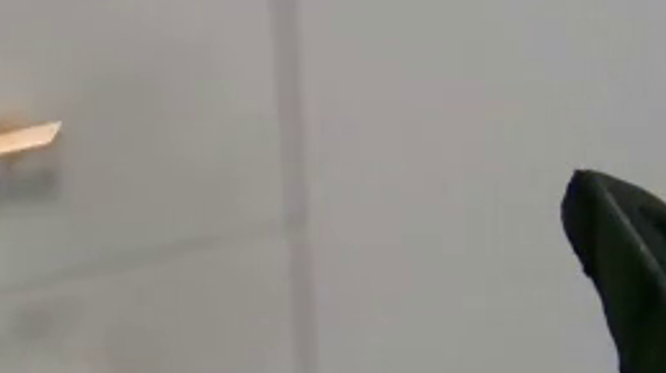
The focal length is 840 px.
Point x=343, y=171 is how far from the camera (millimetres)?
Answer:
488 millimetres
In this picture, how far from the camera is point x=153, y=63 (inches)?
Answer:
16.1 inches
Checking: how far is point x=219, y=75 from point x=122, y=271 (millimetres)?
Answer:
127 millimetres
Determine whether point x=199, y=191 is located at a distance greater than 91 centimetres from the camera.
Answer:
no
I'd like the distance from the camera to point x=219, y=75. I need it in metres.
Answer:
0.426 metres
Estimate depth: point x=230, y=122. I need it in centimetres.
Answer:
44.4 centimetres
